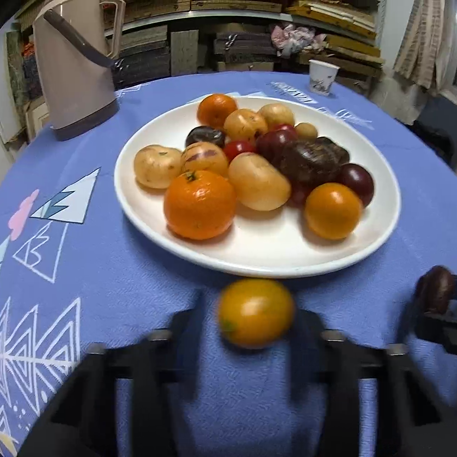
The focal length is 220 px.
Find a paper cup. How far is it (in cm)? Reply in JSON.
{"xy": [322, 76], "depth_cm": 37.0}
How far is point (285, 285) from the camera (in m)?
0.135
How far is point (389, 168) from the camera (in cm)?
17.2
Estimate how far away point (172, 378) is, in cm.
6.3
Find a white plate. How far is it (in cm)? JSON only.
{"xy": [380, 225], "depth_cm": 13.7}
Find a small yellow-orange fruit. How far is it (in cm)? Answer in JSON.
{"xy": [256, 312], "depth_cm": 9.3}
